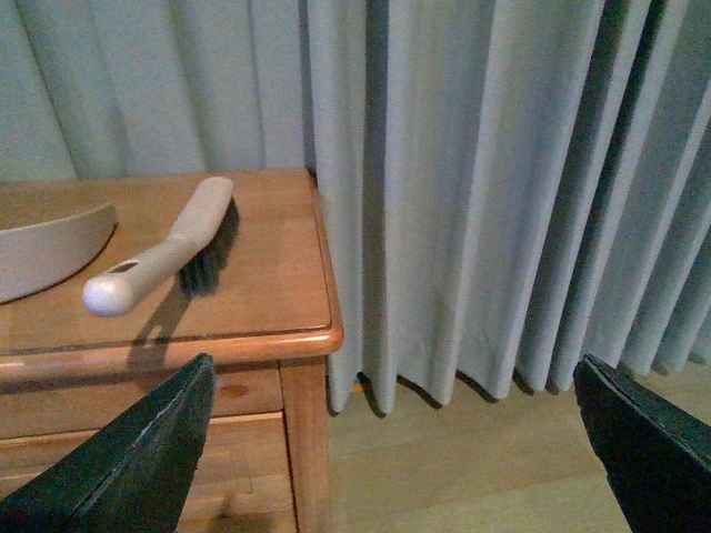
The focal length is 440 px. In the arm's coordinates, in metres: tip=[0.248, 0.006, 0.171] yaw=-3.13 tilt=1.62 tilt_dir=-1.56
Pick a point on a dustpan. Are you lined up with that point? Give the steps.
Dustpan: at (43, 250)
Where the gripper would land if lowered vertically: below the image
Offset right in the image ≈ -0.268 m
Offset up in the image ≈ 0.249 m
Image right, in the arm's axes = (cos(yaw), sin(yaw)) = (cos(-3.13), sin(-3.13)) = (-1.000, -0.012)
Image up, in the arm's axes = (-sin(yaw), cos(yaw)) = (0.012, -1.000)
Move = offset right · image right + offset up · image up = -0.268 · (-1.000, -0.012) + 0.249 · (0.012, -1.000) = (0.271, -0.246) m
Target = tip + move = (0.248, 0.006) + (0.271, -0.246) = (0.519, -0.240) m
Distance to move = √(0.271² + (-0.246)²) = 0.366 m
Lined up (within 0.02 m)? 0.366 ≥ 0.02, so no
